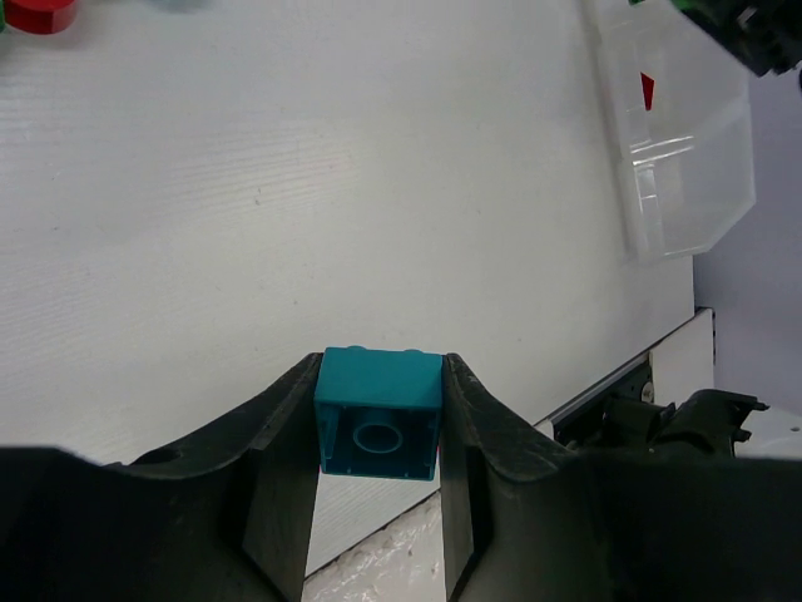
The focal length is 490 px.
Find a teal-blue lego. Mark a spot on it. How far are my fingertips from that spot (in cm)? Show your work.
Where the fingertips would meet: at (377, 364), depth ≈ 14.9 cm
Teal-blue lego: at (377, 398), depth ≈ 12.3 cm
Ahead = object depth - fingertip depth = 12.3 - 14.9 = -2.6 cm
Right of the fingertips ≈ 0.1 cm
Down from the fingertips ≈ 0.6 cm
Total distance = √(ahead² + right² + down²) = √((-2.6)² + 0.1² + 0.6²) = 2.7 cm
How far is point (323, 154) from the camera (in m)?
0.323
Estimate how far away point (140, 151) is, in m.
0.259
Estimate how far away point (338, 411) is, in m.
0.126
